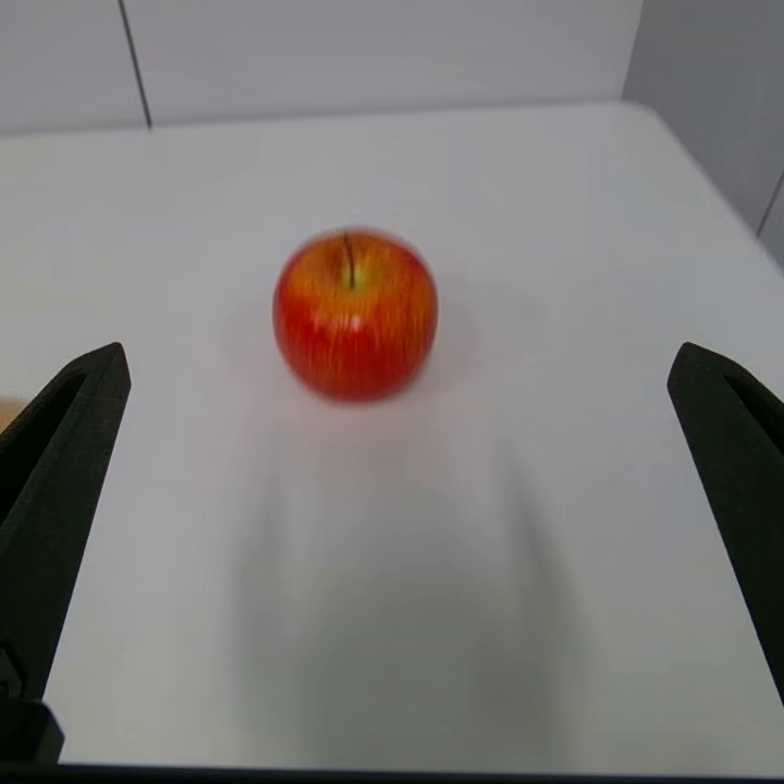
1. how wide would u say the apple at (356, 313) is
7.6 centimetres or so.
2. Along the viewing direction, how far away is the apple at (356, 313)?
It's 31.1 centimetres away.
